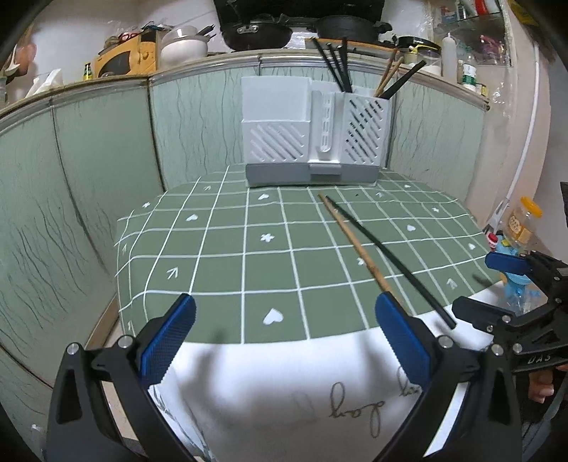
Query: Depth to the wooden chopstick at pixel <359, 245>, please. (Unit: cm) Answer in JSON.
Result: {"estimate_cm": 22.7}
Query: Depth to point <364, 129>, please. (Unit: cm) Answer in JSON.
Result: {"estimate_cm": 30.9}
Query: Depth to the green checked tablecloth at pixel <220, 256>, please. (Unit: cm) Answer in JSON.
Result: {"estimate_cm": 21.7}
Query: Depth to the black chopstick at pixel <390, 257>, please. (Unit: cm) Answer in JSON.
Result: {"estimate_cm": 21.5}
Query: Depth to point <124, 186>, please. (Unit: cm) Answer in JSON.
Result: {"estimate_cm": 60.3}
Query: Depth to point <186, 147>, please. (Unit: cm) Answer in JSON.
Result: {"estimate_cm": 72.9}
